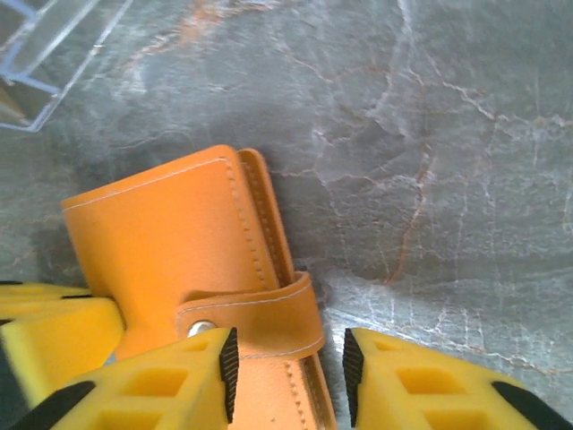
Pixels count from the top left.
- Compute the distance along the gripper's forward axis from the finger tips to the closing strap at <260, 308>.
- 8 mm
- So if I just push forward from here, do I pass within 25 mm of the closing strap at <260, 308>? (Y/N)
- Y
